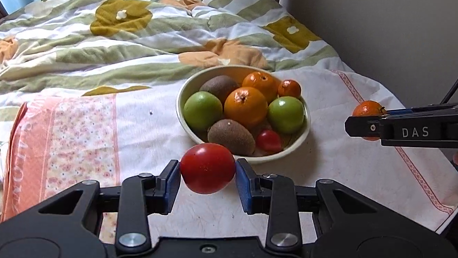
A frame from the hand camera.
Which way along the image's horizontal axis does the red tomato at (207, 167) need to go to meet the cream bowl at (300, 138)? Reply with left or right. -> right
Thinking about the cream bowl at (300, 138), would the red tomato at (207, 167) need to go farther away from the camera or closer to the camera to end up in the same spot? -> farther
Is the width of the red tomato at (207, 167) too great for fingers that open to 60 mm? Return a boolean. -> false
